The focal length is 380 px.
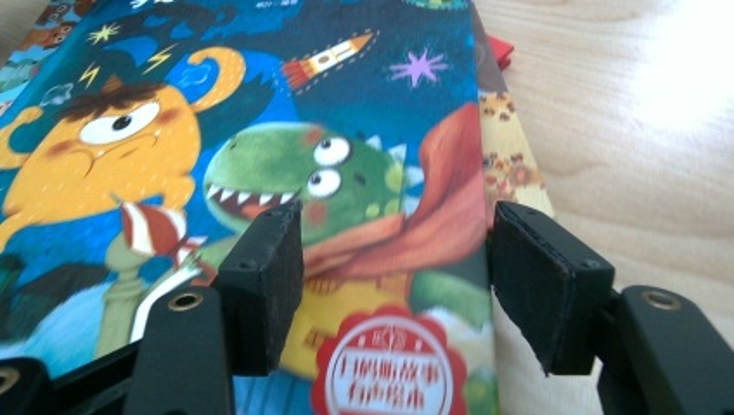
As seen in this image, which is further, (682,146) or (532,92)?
(532,92)

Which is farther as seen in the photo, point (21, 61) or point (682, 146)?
point (21, 61)

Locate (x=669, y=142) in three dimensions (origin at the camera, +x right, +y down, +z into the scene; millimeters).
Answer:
(116, -25, 143)

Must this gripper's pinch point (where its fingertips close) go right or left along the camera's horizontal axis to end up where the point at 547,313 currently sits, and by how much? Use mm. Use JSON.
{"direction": "right", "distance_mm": 25}

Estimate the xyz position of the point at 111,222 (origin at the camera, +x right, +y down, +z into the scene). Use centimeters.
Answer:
(-8.9, 0.5, 13.0)

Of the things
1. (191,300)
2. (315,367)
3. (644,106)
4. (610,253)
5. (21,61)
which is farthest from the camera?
(21,61)

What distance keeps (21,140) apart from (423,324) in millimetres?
189

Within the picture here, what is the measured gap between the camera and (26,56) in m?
0.221

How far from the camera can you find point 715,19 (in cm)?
17.2

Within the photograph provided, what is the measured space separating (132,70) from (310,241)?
5.44 inches

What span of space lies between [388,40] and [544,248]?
0.390 feet

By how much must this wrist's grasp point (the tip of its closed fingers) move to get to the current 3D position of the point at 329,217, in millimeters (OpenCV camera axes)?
(-20, -3, 4)

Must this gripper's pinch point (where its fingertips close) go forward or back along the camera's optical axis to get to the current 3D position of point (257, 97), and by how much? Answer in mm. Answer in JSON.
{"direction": "forward", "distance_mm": 40}

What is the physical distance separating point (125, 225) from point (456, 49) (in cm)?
13.8

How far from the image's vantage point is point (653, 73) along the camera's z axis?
0.532 feet

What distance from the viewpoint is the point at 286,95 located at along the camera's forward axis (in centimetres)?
15.0

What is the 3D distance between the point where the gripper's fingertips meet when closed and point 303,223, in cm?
2.9

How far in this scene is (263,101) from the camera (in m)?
0.150

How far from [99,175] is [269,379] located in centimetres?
10.8

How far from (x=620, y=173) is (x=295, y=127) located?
123 millimetres

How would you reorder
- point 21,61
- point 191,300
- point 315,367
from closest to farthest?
point 191,300, point 315,367, point 21,61

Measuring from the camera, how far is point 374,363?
0.093m

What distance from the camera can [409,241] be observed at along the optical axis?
10.8 cm

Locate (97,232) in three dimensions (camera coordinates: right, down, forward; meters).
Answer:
(-0.093, 0.009, 0.129)

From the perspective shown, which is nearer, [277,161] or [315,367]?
[315,367]

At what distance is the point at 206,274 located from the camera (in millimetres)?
113

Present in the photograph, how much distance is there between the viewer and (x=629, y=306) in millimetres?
61
